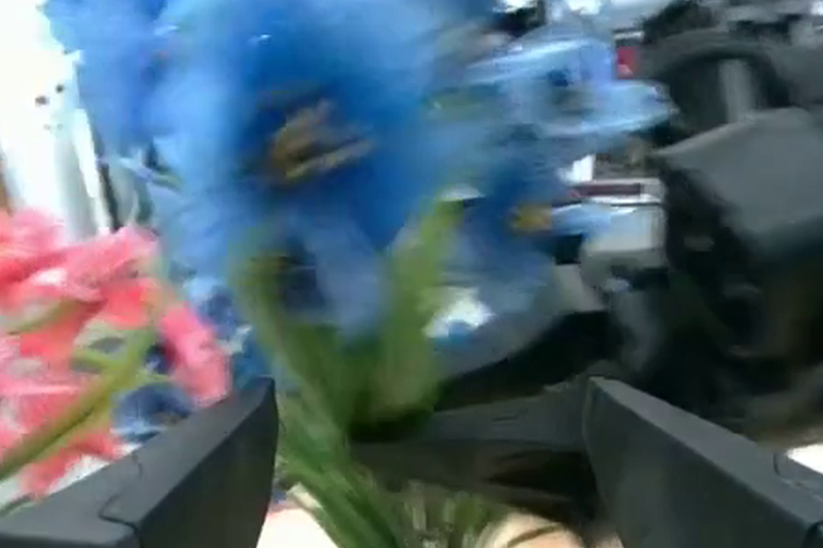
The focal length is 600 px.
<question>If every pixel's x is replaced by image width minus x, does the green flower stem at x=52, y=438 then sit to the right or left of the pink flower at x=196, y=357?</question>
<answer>Right</answer>
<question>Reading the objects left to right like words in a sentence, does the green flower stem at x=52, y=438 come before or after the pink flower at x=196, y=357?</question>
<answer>Before</answer>
